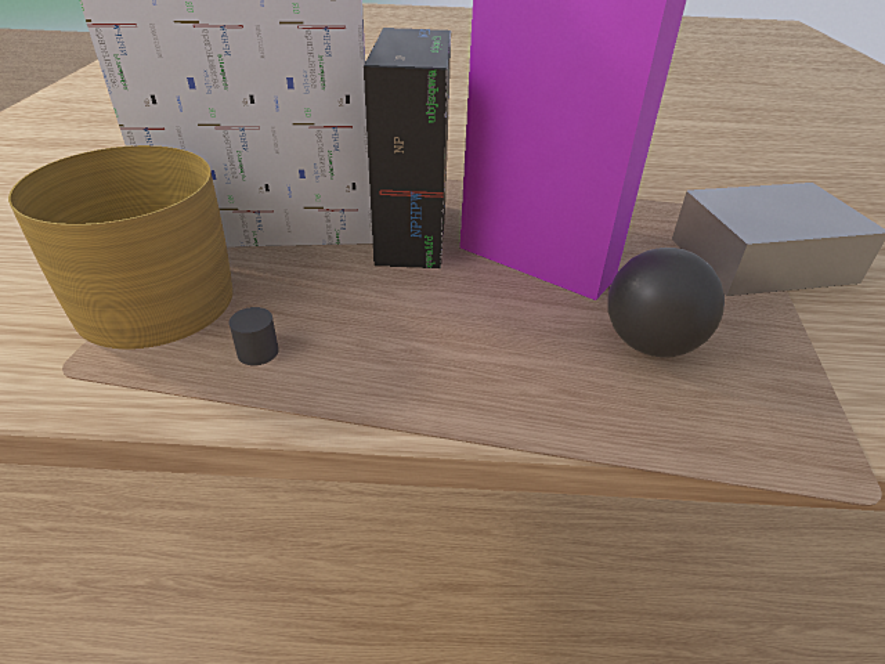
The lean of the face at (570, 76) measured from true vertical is 0°.
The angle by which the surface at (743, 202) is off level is 0°.
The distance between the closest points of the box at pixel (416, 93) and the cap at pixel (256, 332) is 11 centimeters.
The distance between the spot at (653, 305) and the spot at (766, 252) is 13 centimeters.
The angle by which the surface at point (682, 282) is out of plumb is 55°.
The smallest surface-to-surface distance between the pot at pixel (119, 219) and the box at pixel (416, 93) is 10 centimeters.
